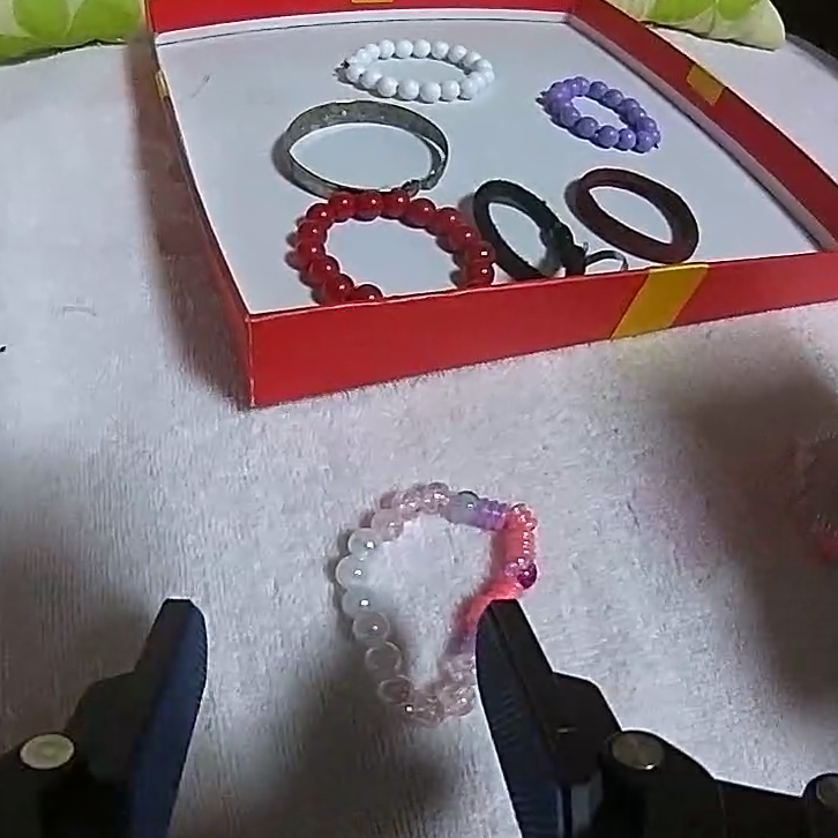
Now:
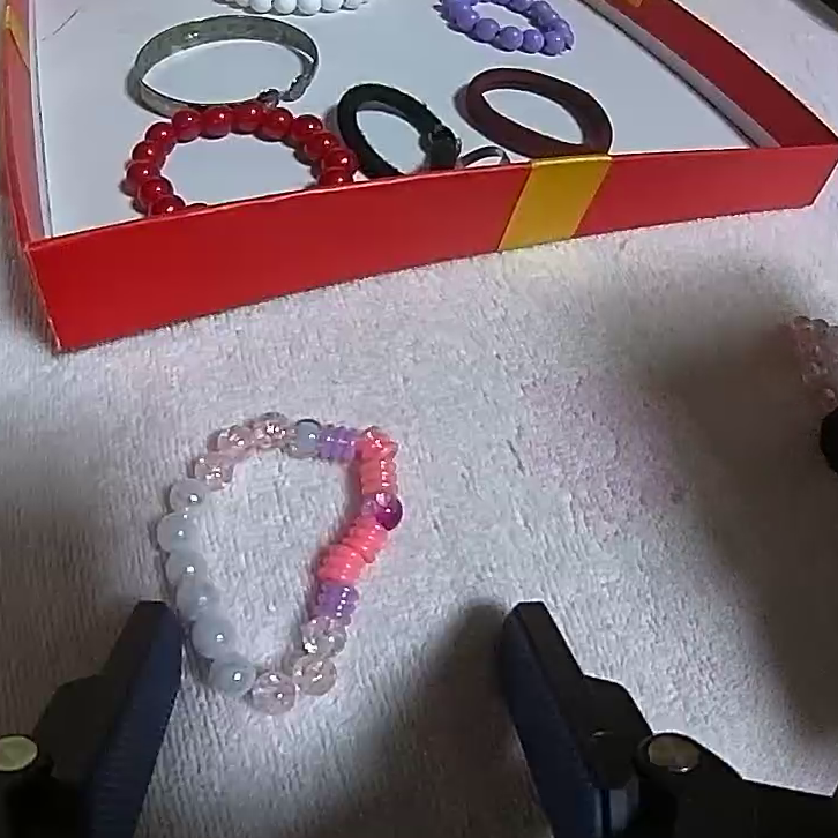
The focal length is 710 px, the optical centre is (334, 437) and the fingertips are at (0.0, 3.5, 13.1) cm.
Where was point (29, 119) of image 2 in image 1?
[190, 182]
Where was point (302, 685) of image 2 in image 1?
[449, 706]
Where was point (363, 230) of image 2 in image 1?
[510, 322]
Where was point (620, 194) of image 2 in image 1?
[710, 293]
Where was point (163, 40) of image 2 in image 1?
[304, 119]
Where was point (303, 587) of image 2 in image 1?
[449, 628]
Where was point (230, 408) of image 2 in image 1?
[405, 465]
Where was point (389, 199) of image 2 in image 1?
[532, 298]
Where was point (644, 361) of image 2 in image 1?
[728, 435]
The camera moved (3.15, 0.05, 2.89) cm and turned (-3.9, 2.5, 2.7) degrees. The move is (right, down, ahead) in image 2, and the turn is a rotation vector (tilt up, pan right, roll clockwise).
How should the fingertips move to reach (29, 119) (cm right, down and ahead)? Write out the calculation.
In image 1: (190, 182)
Lens distortion: too large to triangulate
Estimated depth ≈ 18.7 cm
Right of the camera ≈ -9.3 cm
Down from the camera ≈ -9.7 cm
Offset = (right, down, depth) - fingertips = (-9.3, -9.7, 18.7) - (0.0, 3.5, 13.1) = (-9.3, -13.2, 5.6) cm
Would closing now pinch that exact spot? no
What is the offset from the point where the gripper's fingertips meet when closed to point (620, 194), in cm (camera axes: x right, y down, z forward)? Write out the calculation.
In image 1: (710, 293)
Lens distortion: too large to triangulate
Estimated depth ≈ 17.1 cm
Right of the camera ≈ 7.7 cm
Down from the camera ≈ -6.5 cm
Offset = (right, down, depth) - fingertips = (7.7, -6.5, 17.1) - (0.0, 3.5, 13.1) = (7.7, -10.0, 4.0) cm
Would closing now pinch that exact spot? no
